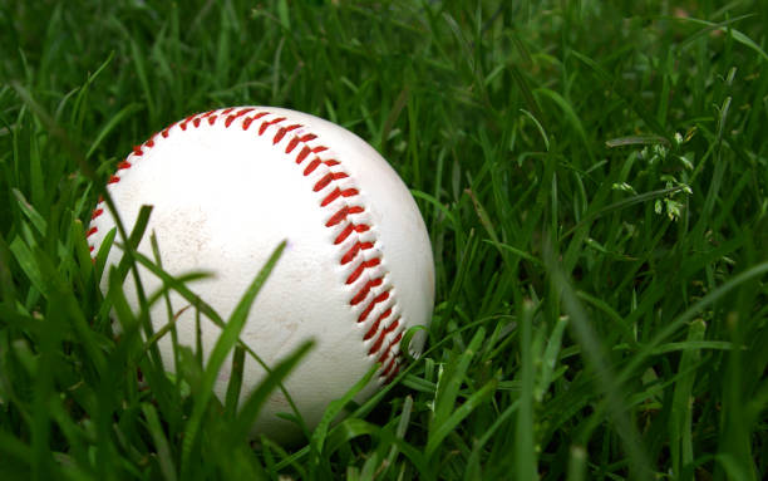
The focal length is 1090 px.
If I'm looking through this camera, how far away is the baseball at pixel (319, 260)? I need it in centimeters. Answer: 22.8 centimeters
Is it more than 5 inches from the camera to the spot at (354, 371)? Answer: yep
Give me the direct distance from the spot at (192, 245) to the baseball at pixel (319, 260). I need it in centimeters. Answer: 2.7 centimeters
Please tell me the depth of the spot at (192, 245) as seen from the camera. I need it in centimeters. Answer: 22.7 centimeters
